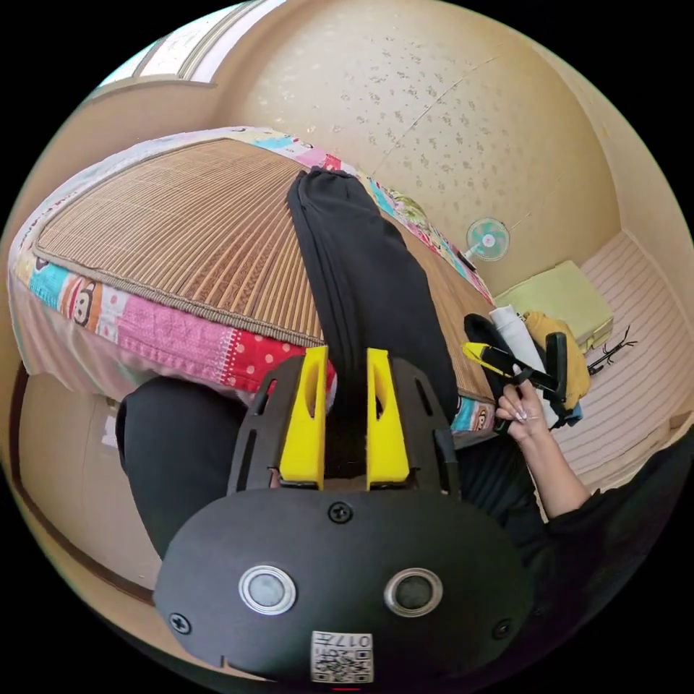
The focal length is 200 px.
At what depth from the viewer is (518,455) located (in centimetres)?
38.2

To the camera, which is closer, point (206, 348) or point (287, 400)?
point (287, 400)

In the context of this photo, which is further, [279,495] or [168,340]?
[168,340]

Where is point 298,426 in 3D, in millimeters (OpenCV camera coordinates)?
(-21, 28, 76)

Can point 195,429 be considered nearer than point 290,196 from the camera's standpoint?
Yes

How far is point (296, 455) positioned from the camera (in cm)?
6.6

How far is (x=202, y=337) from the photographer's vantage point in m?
0.15

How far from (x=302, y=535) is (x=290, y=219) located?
1.328 ft

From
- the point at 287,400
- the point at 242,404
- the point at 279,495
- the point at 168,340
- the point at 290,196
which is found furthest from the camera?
the point at 290,196

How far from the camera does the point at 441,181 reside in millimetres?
1040

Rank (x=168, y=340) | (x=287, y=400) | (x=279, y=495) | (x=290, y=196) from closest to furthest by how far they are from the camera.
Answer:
(x=279, y=495) < (x=287, y=400) < (x=168, y=340) < (x=290, y=196)

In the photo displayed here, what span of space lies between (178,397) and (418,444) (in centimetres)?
19.3

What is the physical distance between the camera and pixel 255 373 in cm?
17.0

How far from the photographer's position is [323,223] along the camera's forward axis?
0.29m

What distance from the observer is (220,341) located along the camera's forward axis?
0.15 metres

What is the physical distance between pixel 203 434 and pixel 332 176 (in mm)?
602

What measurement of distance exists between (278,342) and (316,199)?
32.6 cm

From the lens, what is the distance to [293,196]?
0.33 meters

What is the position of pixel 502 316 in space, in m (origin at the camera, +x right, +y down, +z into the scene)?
(0.403, -0.100, 0.451)

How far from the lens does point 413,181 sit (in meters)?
1.07

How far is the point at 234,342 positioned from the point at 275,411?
11.1 centimetres

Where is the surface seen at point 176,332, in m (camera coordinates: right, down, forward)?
(-0.147, -0.018, 0.134)

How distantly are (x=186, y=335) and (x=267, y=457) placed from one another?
14.3 cm
